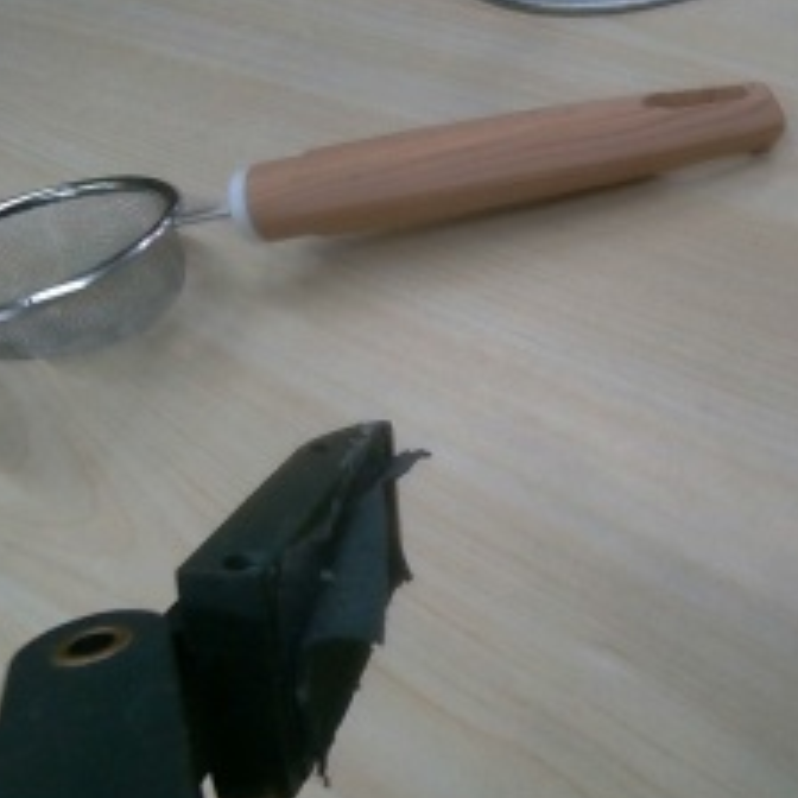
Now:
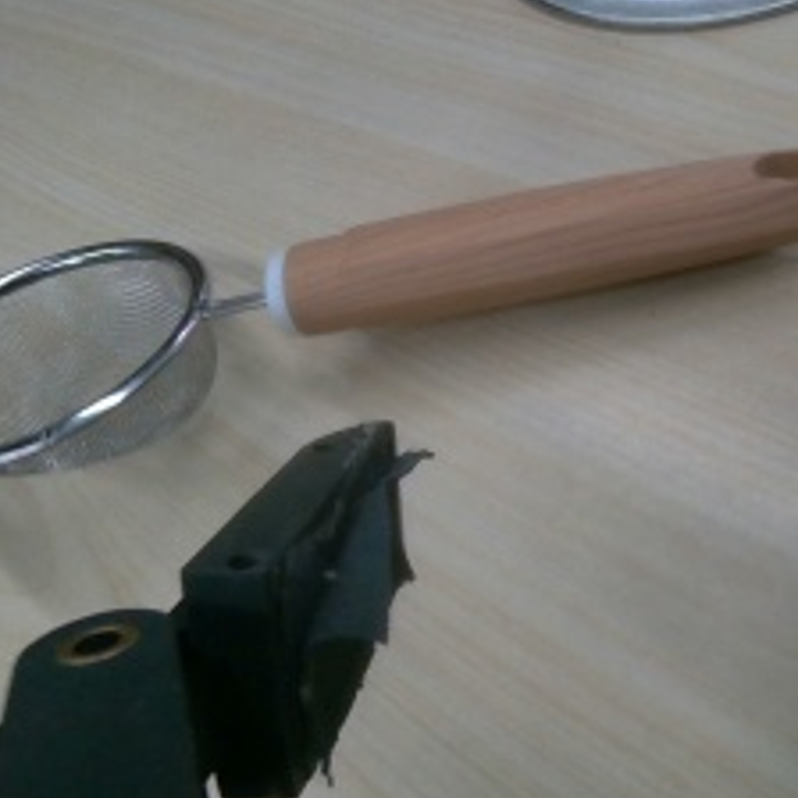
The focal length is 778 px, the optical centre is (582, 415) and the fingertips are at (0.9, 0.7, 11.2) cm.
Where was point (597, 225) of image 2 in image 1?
[512, 145]
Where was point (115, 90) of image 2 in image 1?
[107, 68]
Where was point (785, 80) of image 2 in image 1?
[682, 47]
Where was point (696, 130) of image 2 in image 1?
[606, 88]
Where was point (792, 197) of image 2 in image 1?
[674, 122]
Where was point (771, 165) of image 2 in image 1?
[658, 100]
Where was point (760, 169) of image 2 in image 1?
[649, 102]
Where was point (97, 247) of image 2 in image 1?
[88, 182]
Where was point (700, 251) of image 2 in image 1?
[599, 169]
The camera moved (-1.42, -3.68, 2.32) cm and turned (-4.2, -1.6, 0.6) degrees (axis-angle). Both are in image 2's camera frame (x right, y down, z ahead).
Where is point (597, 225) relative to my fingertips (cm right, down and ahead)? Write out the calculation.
Match in image 1: (512, 145)
Lens distortion: small
With the camera's turn undone = (512, 145) rotated by (4.2, 1.6, -0.6) degrees = (529, 81)
Parallax in y = 81 - 225 = -144 px
Pixels from centre = 81 - 415 = -334 px
Depth = (focal length · move down - pixels from centre · move ahead) / parallax = (778 · (-3.68) - (-334) · 2.32) / (-144) = (-2863.04 - (-774.88)) / (-144) = -2088.16 / (-144) = 14.5 cm
Right of the camera = (x - centre x) · depth / focal length = (597 - 582) · 14.5 / 778 = 0.3 cm
Down from the camera = (y - centre y) · depth / focal length = (225 - 415) · 14.5 / 778 = -3.5 cm
From the fingertips = (right, down, depth) - fingertips = (0.3, -3.5, 14.5) - (0.9, 0.7, 11.2) = (-0.6, -4.2, 3.3) cm
Between the fingers? no
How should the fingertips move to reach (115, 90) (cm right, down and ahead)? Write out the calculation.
Match in image 1: (107, 68)
Lens distortion: small
With the camera's turn undone = (107, 68) rotated by (4.2, 1.6, -0.6) degrees = (116, 9)
Parallax in y = 9 - 90 = -81 px
Pixels from centre = 9 - 415 = -406 px
Depth = (focal length · move down - pixels from centre · move ahead) / parallax = (778 · (-3.68) - (-406) · 2.32) / (-81) = (-2863.04 - (-941.92)) / (-81) = -1921.12 / (-81) = 23.7 cm
Right of the camera ≈ -14.4 cm
Down from the camera ≈ -10.0 cm
From the fingertips = (right, down, depth) - fingertips = (-14.4, -10.0, 23.7) - (0.9, 0.7, 11.2) = (-15.3, -10.7, 12.5) cm
Between the fingers? no
